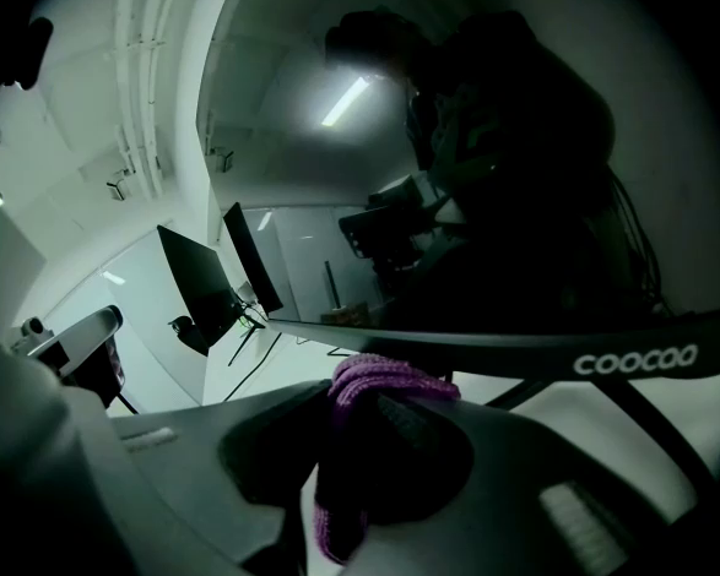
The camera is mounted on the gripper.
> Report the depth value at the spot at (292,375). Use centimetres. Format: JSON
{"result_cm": 33.0}
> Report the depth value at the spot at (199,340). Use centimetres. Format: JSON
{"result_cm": 136.4}
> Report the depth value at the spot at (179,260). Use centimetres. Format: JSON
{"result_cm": 40.3}
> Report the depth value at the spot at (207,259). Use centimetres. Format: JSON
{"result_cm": 66.0}
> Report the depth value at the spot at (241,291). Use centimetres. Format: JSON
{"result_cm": 190.6}
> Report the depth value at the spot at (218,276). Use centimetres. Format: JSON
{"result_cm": 71.9}
